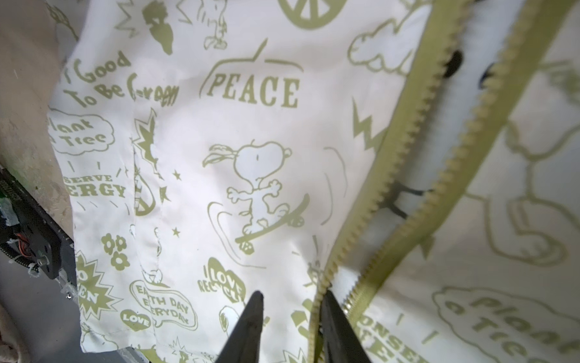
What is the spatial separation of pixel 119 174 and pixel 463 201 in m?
0.203

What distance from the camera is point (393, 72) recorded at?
0.246 feet

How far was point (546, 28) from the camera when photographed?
2.34 inches

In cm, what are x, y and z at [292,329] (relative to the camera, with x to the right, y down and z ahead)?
(0.2, 8.0, 12.7)

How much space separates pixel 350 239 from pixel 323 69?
0.067m

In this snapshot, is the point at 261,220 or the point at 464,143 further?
the point at 261,220

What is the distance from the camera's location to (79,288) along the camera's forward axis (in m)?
0.195

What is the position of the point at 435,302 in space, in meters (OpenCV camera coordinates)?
(0.060, 0.047, 0.091)

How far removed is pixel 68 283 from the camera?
0.891 feet

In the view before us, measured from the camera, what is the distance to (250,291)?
13.0 cm

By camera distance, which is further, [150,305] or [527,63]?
[150,305]

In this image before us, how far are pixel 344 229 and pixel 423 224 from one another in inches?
1.20

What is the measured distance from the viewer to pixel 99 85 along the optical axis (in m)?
0.128

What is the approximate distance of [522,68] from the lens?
6.3 cm

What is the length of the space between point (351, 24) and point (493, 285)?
0.334ft

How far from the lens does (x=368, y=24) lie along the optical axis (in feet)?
0.246

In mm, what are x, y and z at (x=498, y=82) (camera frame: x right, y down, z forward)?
(63, -28, 66)

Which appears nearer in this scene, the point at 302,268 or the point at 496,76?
the point at 496,76

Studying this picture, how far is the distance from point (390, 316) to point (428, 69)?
98 millimetres

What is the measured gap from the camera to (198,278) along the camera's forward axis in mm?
150

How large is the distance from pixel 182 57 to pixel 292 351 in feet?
0.539

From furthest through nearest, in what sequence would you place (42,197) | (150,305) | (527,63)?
(42,197) → (150,305) → (527,63)

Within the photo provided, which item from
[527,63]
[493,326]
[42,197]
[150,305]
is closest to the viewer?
[527,63]
